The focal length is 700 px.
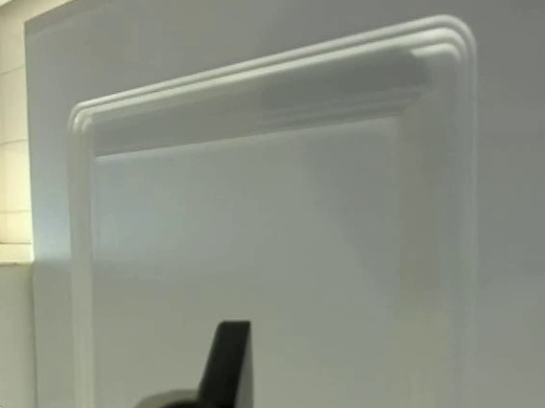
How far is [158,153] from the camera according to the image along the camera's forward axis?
0.337 m

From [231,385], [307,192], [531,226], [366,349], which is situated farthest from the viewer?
[307,192]

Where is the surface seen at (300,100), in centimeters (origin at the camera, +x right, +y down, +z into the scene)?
(1.1, -3.9, 26.8)

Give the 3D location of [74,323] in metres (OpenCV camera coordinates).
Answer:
(-0.110, 0.067, 0.396)

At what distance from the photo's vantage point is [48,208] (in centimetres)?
41.7

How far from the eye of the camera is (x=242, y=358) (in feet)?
0.446

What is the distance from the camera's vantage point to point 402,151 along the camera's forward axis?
0.233 m

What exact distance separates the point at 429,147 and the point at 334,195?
4.4 centimetres

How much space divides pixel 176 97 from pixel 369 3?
0.114 m

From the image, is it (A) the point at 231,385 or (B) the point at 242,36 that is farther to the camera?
(B) the point at 242,36

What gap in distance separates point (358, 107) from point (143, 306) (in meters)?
0.160

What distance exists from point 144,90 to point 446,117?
17.1cm

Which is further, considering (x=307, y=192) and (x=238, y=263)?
(x=238, y=263)

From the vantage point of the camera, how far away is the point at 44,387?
42.2 centimetres

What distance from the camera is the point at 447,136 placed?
0.220 m

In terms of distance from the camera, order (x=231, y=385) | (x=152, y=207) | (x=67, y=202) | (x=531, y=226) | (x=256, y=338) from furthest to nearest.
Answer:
(x=67, y=202), (x=152, y=207), (x=256, y=338), (x=531, y=226), (x=231, y=385)

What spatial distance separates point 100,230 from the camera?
37.5cm

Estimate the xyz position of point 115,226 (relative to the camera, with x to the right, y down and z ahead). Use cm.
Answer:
(-8.0, 1.2, 36.4)

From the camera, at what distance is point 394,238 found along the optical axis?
9.25 inches

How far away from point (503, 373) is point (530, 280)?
30 mm

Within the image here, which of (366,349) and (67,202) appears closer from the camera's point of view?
(366,349)

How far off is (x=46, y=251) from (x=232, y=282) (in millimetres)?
165

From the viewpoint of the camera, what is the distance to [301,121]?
0.268 meters
